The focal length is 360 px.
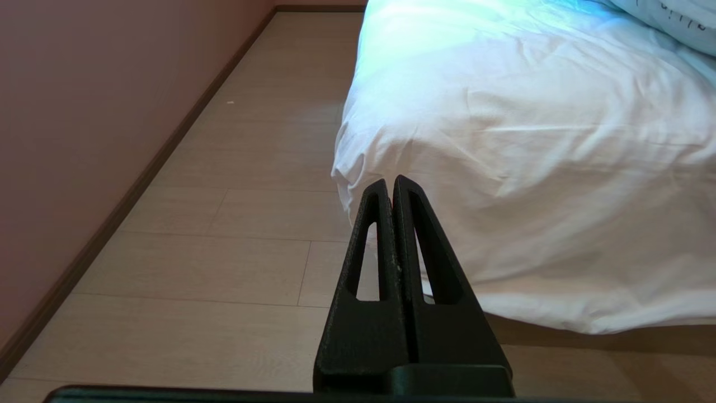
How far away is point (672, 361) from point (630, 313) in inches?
16.26

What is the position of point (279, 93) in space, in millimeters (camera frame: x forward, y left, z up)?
(1544, 338, 482)

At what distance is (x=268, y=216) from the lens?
1043 mm

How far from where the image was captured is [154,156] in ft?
3.915

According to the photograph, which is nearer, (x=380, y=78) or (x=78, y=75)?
(x=380, y=78)

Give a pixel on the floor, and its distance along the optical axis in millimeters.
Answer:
(235, 168), 1199 millimeters

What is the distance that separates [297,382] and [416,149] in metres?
0.562

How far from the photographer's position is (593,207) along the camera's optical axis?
39.5 cm

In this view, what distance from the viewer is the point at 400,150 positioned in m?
0.384

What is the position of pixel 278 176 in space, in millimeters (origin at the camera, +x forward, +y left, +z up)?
(1165, 256, 97)

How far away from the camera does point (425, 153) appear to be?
38.2cm

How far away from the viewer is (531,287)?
475 millimetres

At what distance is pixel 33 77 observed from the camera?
791 millimetres

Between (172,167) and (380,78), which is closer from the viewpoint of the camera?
(380,78)

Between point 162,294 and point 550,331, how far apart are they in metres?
0.895

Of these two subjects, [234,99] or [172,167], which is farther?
[234,99]

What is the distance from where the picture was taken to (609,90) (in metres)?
0.380

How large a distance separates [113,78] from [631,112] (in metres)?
1.199
